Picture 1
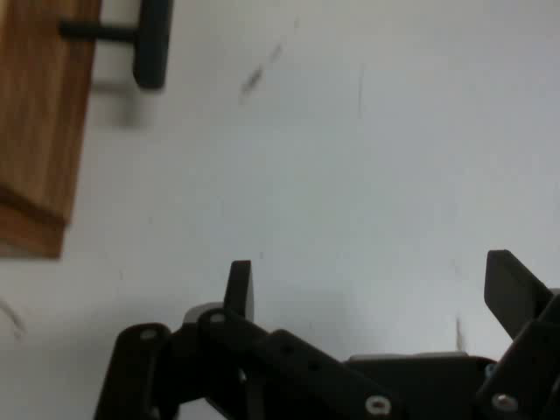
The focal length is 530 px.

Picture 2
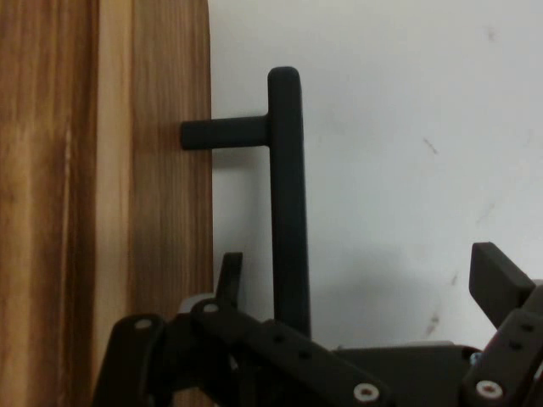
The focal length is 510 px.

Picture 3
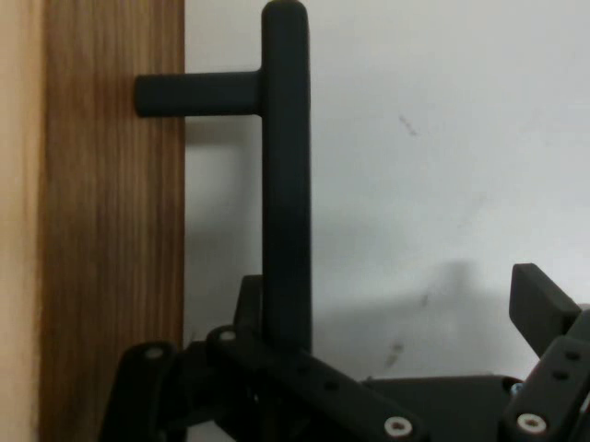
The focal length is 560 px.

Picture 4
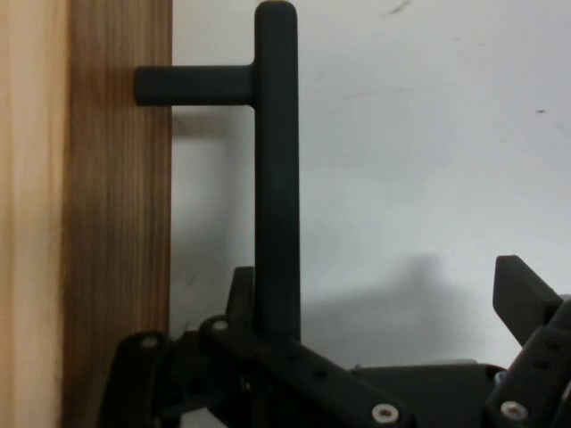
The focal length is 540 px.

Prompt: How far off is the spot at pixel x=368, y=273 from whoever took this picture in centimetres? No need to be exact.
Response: 23 centimetres from the camera.

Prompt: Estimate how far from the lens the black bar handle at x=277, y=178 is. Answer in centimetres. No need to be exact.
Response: That's 15 centimetres.

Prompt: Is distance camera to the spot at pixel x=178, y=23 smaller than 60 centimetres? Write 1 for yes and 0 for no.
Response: 1

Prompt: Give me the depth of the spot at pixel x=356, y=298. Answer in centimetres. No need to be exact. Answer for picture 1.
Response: Depth: 31 centimetres.

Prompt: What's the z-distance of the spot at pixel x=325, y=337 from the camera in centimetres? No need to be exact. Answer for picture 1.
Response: 30 centimetres or so.

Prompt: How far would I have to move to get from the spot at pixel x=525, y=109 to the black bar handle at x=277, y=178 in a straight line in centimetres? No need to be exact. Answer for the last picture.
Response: Close to 14 centimetres.

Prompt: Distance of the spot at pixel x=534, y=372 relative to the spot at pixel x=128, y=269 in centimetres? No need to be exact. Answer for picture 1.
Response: Just about 25 centimetres.

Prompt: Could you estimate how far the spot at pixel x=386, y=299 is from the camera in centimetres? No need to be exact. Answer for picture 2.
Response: Its depth is about 26 centimetres.

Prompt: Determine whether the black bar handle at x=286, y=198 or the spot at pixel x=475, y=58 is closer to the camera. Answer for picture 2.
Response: It looks like the black bar handle at x=286, y=198 is nearer.

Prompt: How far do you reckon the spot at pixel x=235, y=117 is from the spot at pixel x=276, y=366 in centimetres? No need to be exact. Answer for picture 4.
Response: I get 15 centimetres.

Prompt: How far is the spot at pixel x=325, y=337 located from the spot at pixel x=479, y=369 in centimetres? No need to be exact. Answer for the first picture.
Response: 19 centimetres or so.

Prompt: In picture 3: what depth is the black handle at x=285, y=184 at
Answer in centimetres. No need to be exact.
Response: That's 15 centimetres.

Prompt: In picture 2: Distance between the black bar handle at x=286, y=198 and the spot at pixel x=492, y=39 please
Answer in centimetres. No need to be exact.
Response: About 15 centimetres.

